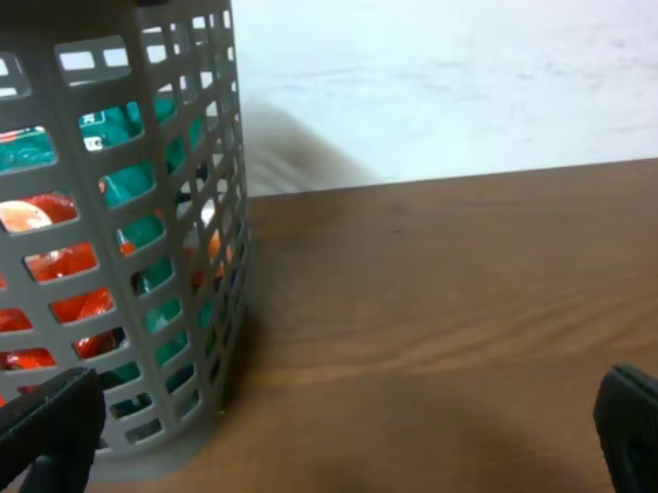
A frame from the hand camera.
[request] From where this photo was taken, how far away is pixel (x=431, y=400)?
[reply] ~29.8 centimeters.
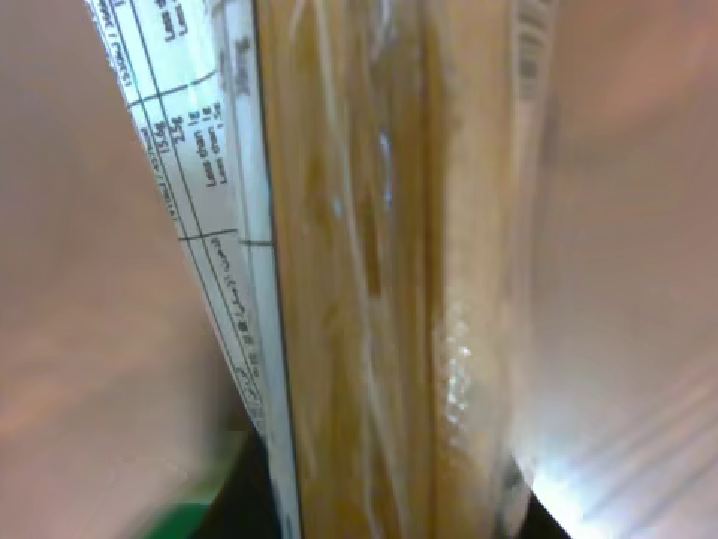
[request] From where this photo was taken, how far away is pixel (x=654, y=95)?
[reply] ~18.7 centimeters.
